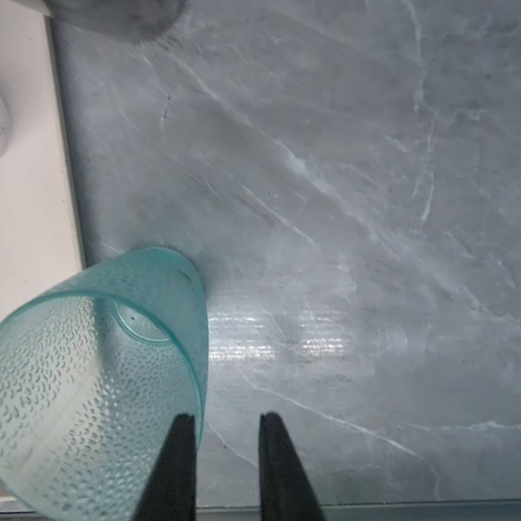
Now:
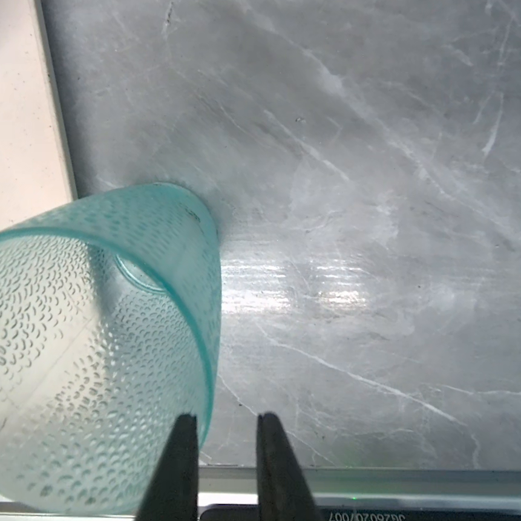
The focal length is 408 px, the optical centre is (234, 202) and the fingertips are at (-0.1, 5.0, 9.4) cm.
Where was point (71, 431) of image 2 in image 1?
[83, 461]
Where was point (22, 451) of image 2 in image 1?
[45, 475]
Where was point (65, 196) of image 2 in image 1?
[75, 259]
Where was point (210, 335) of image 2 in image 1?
[203, 375]
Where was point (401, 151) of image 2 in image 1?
[355, 219]
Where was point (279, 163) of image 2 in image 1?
[256, 230]
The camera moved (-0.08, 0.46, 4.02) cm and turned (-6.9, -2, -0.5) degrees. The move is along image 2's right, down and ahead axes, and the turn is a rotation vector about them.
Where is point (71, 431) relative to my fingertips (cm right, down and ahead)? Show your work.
Same point in image 1: (83, 461)
Lens distortion: small, but non-square pixels can throw off triangulation
Depth ~ 13.5 cm
Right of the camera ~ -5.4 cm
Down from the camera ~ 7.1 cm
From the fingertips = (right, down, depth) - fingertips = (-5.4, 7.1, 13.5) - (-0.1, 5.0, 9.4) = (-5.3, 2.1, 4.1) cm
Between the fingers? no
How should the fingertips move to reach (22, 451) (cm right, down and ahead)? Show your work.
Same point in image 1: (45, 475)
Lens distortion: small
Without the rotation = (45, 475) rotated by (6.9, 2, 0.5) degrees = (72, 404)
Disparity in x = 72 - 22 = 50 px
Pixels from centre = 72 - 234 = -162 px
Depth = (focal length * move right - pixels from centre * move ahead) / disparity = (408 * (-0.08) - (-162) * 4.02) / 50 = (-32.64 - (-651.24)) / 50 = 618.6 / 50 = 12.4 cm
Right of the camera ~ -6.4 cm
Down from the camera ~ 7.1 cm
From the fingertips = (right, down, depth) - fingertips = (-6.4, 7.1, 12.4) - (-0.1, 5.0, 9.4) = (-6.3, 2.1, 3.0) cm
Between the fingers? no
